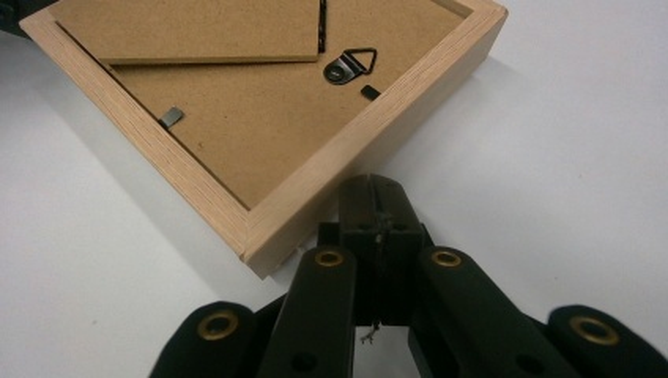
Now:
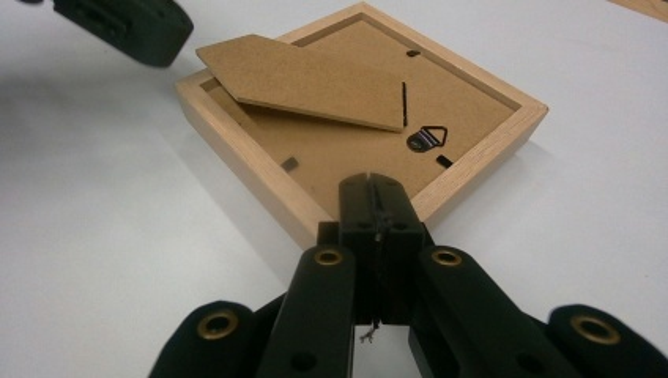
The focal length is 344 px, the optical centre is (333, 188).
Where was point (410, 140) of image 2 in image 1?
[328, 70]
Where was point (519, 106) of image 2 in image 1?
[469, 11]
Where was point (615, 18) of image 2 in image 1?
out of view
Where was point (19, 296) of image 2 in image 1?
out of view
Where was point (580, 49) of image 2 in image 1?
out of view
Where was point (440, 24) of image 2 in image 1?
out of view
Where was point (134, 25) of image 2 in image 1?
moved
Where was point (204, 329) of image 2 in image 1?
on the gripper
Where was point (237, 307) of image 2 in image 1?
on the gripper
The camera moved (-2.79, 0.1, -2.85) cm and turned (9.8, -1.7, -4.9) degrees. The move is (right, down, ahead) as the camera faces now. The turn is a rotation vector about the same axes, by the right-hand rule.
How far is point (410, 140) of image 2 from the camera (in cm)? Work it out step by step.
Same point in image 1: (328, 70)
Lens distortion: small
With the camera's turn undone = (328, 70) rotated by (-9.8, 1.7, 4.9) degrees = (345, 133)
Shift in x = 345 - 410 = -65 px
Pixels from centre = 345 - 333 = 12 px
Depth = (focal length * move right - pixels from centre * move ahead) / shift = (344 * (-2.79) - 12 * (-2.85)) / (-65) = (-959.76 - (-34.2)) / (-65) = -925.56 / (-65) = 14.2 cm
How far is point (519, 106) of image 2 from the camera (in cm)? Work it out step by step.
Same point in image 1: (469, 11)
Lens distortion: small
With the camera's turn undone = (469, 11) rotated by (-9.8, 1.7, 4.9) degrees = (483, 90)
Shift in x = 483 - 519 = -36 px
Pixels from centre = 483 - 333 = 150 px
Depth = (focal length * move right - pixels from centre * move ahead) / shift = (344 * (-2.79) - 150 * (-2.85)) / (-36) = (-959.76 - (-427.5)) / (-36) = -532.26 / (-36) = 14.8 cm
